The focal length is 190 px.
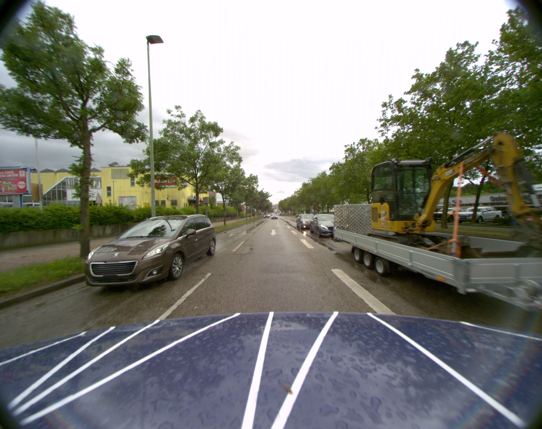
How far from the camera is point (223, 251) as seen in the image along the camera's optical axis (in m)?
8.88

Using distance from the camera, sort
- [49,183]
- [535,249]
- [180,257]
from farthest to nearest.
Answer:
[49,183], [180,257], [535,249]

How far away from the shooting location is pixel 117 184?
40.2 metres

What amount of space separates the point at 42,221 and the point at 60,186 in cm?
4684

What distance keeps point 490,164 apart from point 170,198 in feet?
162

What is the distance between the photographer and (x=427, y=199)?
4.19m

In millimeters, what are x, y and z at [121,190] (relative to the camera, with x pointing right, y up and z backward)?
(-31804, 5453, -40163)

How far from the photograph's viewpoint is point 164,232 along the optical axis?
6348 millimetres

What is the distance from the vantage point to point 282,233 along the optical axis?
54.8 feet

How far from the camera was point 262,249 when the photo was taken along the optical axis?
29.7ft

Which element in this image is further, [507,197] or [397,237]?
[397,237]

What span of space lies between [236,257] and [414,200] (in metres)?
5.99

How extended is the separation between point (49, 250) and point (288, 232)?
47.2 ft

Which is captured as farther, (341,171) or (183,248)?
(341,171)

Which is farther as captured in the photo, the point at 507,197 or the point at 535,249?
the point at 507,197

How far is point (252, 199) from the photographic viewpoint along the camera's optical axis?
49.0 meters

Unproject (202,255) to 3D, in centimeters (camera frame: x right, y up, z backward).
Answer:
(-228, -128, -622)

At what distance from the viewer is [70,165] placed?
18.3 feet

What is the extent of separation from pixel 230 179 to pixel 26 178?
22107 millimetres

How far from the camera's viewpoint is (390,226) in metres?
4.77

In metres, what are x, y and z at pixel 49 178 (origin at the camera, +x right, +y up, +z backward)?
(-52.09, 8.80, -44.56)

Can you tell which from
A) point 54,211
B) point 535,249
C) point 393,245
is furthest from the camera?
point 54,211

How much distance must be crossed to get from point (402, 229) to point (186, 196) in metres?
49.3
